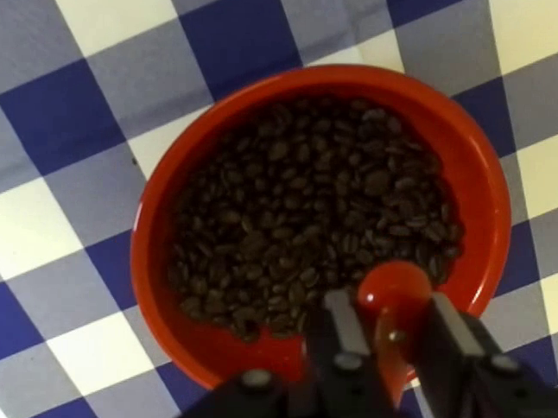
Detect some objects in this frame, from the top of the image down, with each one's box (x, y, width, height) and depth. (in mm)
- red bowl: [130, 65, 380, 323]; 306 mm
- coffee bean: [165, 96, 298, 247]; 294 mm

